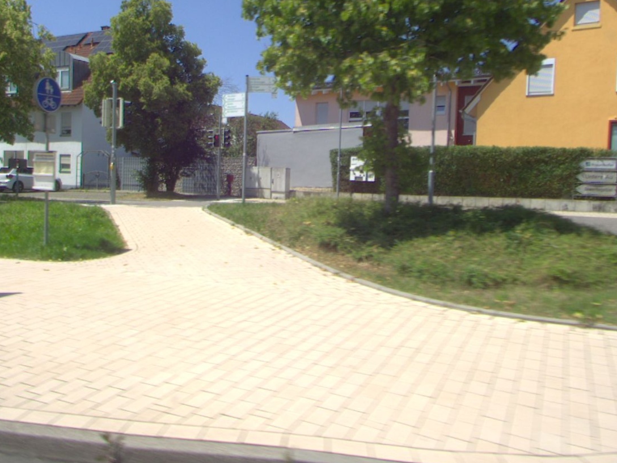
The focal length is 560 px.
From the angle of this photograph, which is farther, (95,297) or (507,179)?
(507,179)

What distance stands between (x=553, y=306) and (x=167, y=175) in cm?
2431

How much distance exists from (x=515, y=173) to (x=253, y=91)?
1198cm

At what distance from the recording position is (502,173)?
22.2 meters

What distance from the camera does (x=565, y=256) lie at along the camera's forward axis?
767 cm

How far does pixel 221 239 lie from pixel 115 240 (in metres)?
2.06

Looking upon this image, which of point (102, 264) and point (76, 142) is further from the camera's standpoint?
point (76, 142)

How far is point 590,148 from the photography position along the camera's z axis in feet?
83.0

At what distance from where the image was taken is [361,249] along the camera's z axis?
9.21 meters

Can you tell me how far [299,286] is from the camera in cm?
737

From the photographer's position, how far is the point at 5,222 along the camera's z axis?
1240cm

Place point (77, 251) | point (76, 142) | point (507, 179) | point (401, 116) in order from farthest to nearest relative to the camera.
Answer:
point (76, 142) > point (507, 179) > point (401, 116) > point (77, 251)

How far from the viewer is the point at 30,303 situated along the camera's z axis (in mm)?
6061

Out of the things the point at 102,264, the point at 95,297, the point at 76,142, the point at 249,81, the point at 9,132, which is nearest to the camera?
the point at 95,297

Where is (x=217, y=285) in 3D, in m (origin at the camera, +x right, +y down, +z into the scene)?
(-1.22, 0.68, 7.32)

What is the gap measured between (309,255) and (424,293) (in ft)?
10.1

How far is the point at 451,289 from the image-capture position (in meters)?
7.14

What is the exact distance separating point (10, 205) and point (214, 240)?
7.12 m

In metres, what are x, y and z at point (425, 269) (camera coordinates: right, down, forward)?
(1.55, 0.47, 7.68)

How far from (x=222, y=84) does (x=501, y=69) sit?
19.5m

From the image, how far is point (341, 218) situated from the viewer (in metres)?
10.8

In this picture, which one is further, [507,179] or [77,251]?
[507,179]

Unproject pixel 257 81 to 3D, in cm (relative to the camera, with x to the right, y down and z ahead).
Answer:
(-140, -387, 1474)
